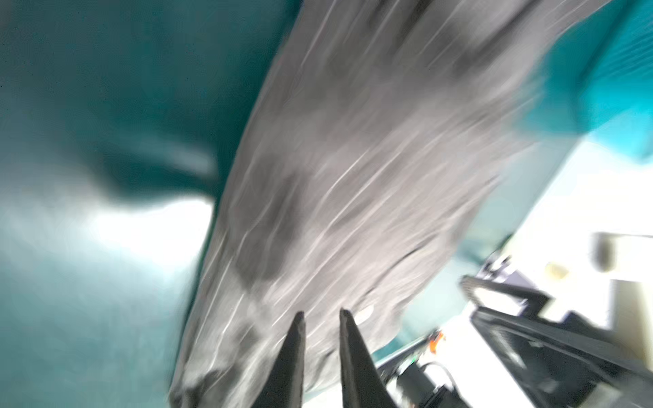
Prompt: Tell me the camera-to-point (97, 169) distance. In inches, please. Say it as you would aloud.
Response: Three inches.

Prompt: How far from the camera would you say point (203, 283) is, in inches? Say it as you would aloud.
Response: Five inches.

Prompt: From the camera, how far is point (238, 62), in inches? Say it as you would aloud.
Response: Three inches.

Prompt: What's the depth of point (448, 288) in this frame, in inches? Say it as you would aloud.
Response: Seventeen inches.

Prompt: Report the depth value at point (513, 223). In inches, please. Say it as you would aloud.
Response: Nineteen inches.

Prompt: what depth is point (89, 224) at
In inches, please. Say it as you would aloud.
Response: Three inches.

